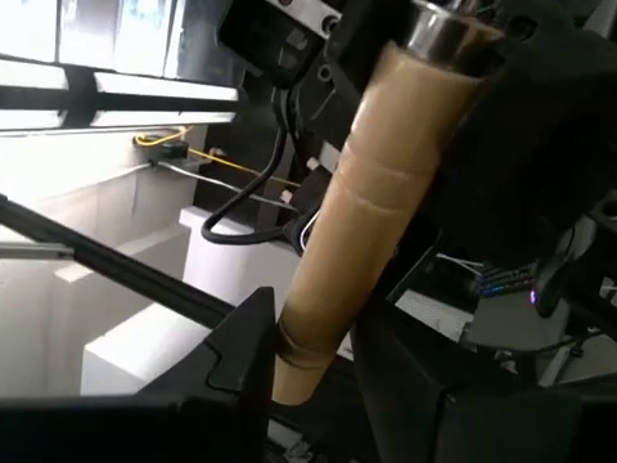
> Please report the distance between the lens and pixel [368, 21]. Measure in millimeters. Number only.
72
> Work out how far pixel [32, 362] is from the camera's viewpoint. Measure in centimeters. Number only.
254.6
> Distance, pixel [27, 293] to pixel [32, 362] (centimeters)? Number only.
50.3
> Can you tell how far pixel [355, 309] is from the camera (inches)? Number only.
3.6
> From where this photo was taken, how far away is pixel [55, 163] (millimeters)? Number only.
2282
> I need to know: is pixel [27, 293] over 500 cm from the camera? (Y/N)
N
